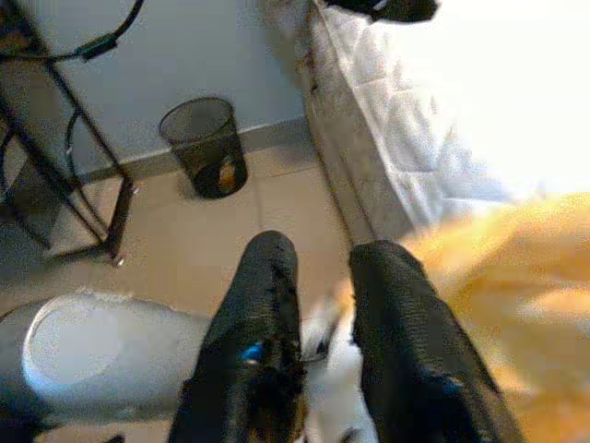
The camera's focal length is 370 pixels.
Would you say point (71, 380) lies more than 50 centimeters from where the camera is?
Nope.
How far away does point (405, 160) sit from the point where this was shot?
Roughly 47.2 centimeters.
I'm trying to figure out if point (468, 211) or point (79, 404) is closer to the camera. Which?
Point (79, 404).
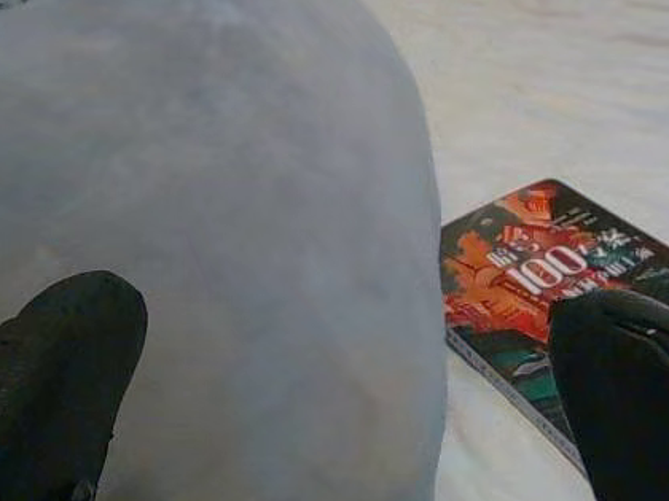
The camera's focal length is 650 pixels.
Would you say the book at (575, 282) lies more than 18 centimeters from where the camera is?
Yep.
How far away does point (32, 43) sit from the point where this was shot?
Roughly 16.5 centimeters.
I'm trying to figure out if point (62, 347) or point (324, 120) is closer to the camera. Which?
Point (62, 347).
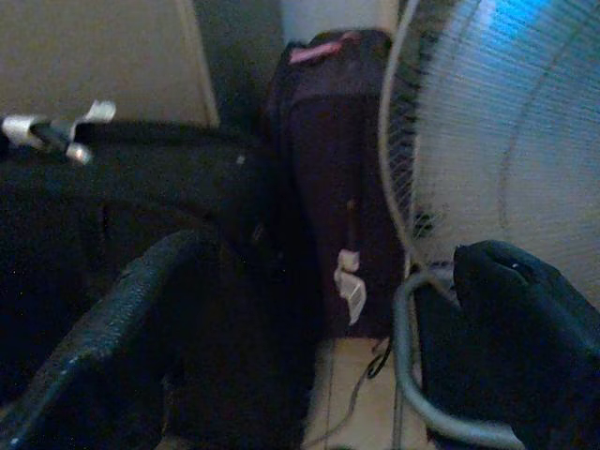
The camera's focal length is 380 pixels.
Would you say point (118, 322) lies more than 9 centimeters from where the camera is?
Nope.
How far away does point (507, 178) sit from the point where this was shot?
Roughly 29.6 centimeters.
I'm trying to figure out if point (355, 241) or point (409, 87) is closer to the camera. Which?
Point (409, 87).
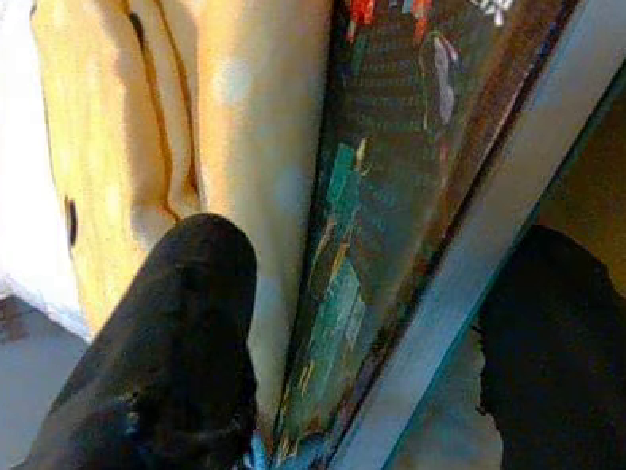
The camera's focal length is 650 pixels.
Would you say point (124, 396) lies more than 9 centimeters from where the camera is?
Nope.
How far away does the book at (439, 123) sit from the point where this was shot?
Roughly 8.0 centimeters.
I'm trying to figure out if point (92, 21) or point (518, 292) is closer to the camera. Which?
Point (518, 292).
